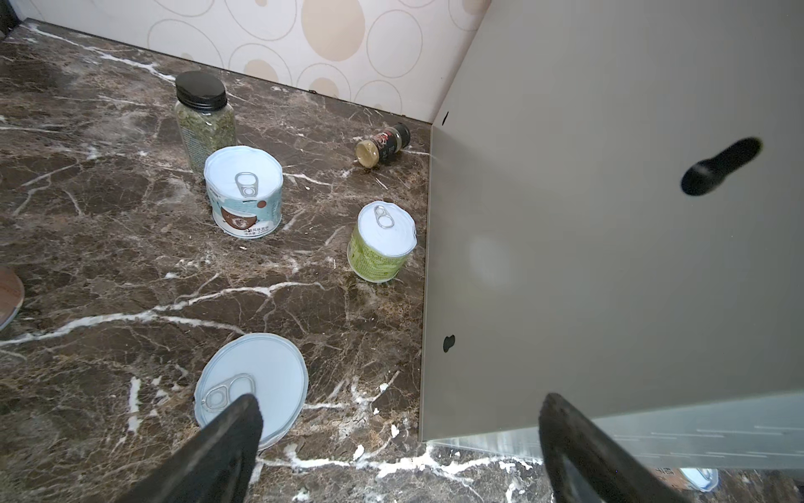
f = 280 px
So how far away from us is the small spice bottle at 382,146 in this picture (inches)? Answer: 17.8 inches
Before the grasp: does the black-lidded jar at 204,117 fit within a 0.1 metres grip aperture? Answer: yes
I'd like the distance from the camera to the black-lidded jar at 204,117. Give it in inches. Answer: 11.3 inches
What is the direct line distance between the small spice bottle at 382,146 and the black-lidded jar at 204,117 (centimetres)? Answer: 24.1 centimetres
